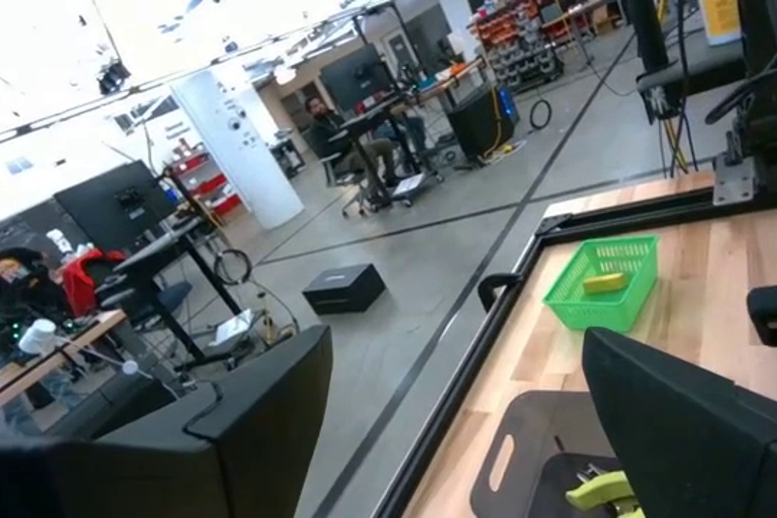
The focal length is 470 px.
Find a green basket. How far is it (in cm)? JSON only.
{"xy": [620, 253], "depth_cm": 66.6}
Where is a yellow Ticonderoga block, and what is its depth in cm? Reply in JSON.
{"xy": [605, 282], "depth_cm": 61.5}
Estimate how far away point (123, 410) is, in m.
2.137
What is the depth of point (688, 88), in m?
0.850
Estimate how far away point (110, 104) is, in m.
4.283
